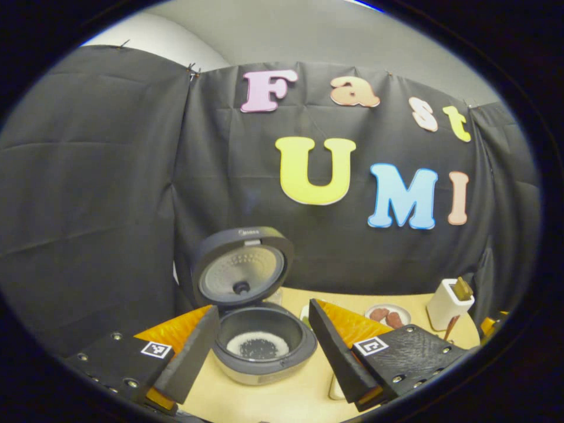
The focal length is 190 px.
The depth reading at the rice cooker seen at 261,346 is 37.9 cm.
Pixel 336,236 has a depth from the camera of 80.0 cm.
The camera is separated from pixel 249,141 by 80.4 cm.
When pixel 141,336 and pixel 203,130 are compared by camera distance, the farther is pixel 203,130.
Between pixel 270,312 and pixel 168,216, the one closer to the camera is pixel 270,312.
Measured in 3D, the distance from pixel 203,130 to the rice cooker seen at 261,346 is 104.5 cm.
